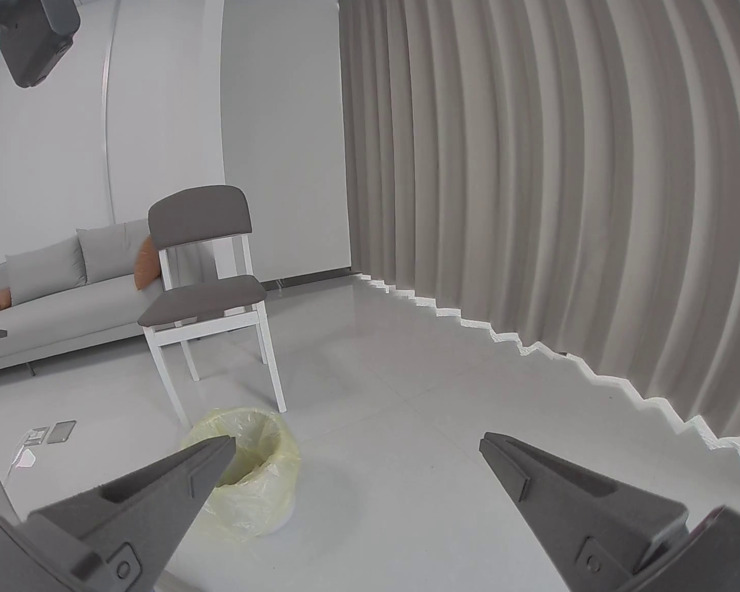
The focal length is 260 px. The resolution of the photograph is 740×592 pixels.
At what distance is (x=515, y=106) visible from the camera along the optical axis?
0.97 meters

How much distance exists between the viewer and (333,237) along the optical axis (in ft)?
8.20

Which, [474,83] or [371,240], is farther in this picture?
[371,240]

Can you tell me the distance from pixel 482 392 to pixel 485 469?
350 mm

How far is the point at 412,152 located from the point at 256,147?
1286 millimetres

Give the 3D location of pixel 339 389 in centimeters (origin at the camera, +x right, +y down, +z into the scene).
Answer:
(-11.8, 36.3, 99.0)

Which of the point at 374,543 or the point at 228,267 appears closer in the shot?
the point at 374,543

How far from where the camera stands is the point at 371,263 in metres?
2.34

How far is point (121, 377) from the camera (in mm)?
980

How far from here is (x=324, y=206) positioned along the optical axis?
7.803ft

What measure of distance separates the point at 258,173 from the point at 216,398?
184.2cm

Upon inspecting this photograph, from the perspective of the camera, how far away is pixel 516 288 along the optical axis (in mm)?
1234

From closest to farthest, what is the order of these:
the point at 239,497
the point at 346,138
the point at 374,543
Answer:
1. the point at 239,497
2. the point at 374,543
3. the point at 346,138

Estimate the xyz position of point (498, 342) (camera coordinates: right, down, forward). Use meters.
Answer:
(0.662, 0.234, 1.277)

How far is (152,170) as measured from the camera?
157.9 cm

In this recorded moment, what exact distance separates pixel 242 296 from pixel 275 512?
0.55 metres

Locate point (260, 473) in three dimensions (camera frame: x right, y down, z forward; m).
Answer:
(-0.188, 0.310, 0.382)

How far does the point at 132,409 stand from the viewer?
788 millimetres

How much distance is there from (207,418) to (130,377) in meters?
0.96

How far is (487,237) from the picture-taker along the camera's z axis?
132.8 centimetres

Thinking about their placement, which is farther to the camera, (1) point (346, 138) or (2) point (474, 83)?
(1) point (346, 138)

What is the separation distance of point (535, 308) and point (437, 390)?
0.62m

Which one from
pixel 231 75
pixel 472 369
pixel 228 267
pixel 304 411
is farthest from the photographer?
pixel 231 75
